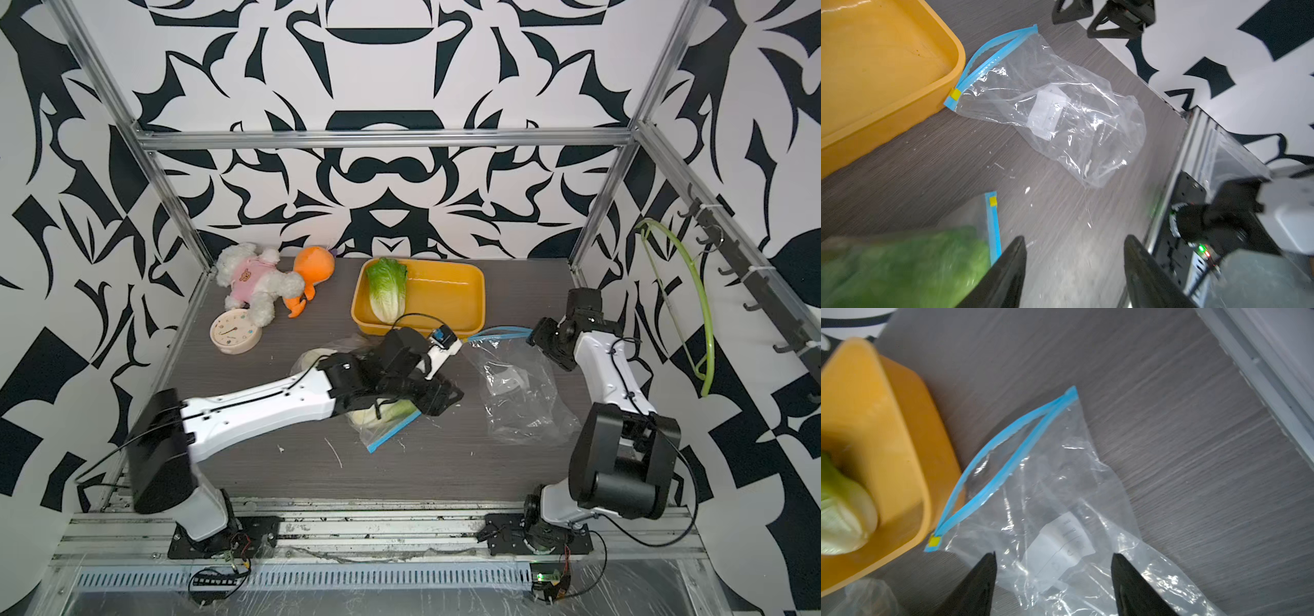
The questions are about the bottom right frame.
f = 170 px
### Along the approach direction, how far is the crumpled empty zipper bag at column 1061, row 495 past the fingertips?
roughly 0.106 m

